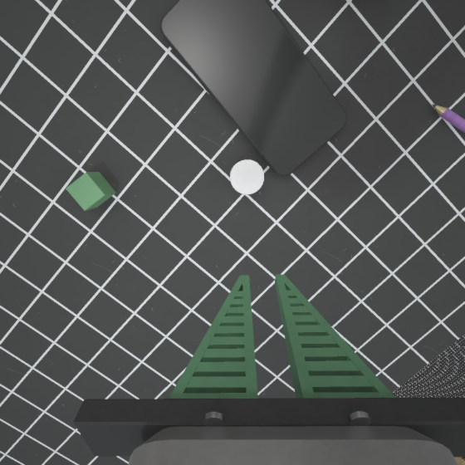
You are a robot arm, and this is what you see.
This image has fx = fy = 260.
Tell me how to nudge the arm so it's aiming right at the cylinder located at [247, 177]. Measure in millimetres. No need to be exact.
Left by 4 millimeters; up by 16 millimeters

what's the forward distance to the cylinder located at [247, 177] from the fingertips along the gripper's axis
Measure in millimetres. No need to be exact.
105 millimeters

Compute the distance along the gripper's forward axis from the finger tips to the block located at [90, 190]. Measure in millimetres. No need to be exact.
97 millimeters

What is the forward (approach-axis) distance from the jaw tips to pixel [454, 188] (millimetres)? No need to be exact.
129 millimeters

left or right of the jaws: pixel [454, 188]
Right

